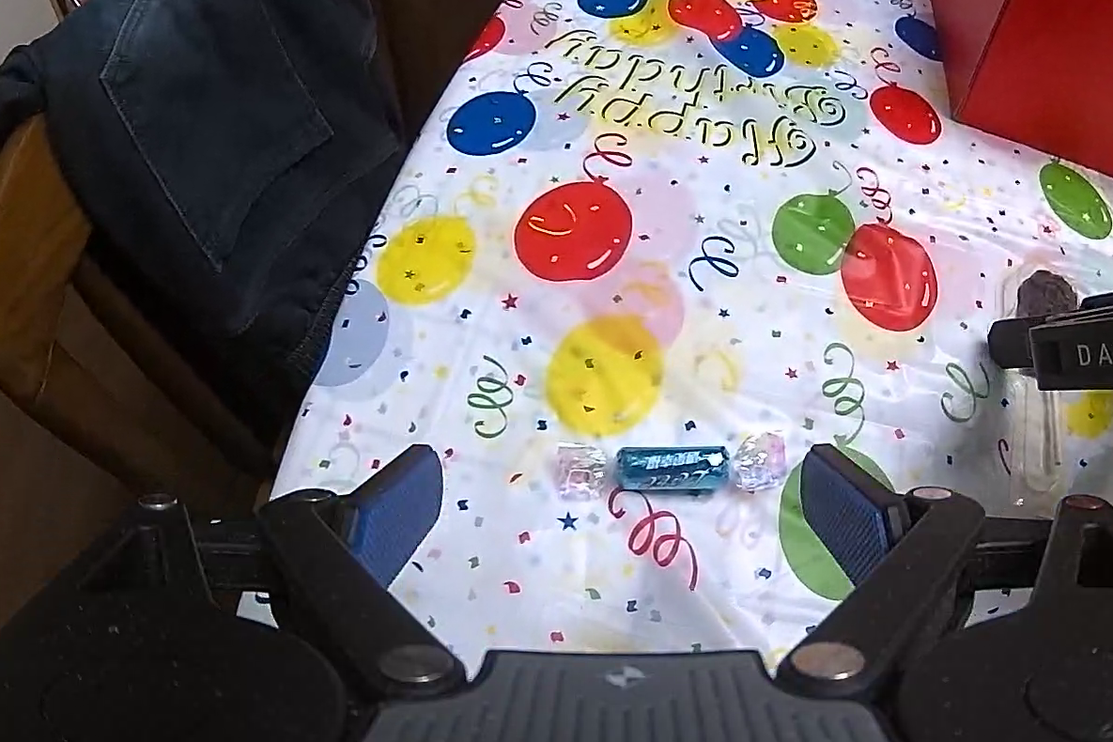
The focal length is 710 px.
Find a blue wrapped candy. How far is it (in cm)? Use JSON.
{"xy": [670, 467], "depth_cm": 20.7}
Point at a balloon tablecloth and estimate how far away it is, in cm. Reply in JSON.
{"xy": [650, 225], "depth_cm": 27.8}
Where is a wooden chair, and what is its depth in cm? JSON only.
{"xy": [29, 263], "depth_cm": 25.5}
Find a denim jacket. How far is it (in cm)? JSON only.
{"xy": [216, 113], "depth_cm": 36.4}
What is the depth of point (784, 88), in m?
0.339
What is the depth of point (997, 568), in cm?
8.4
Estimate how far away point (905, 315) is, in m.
0.260
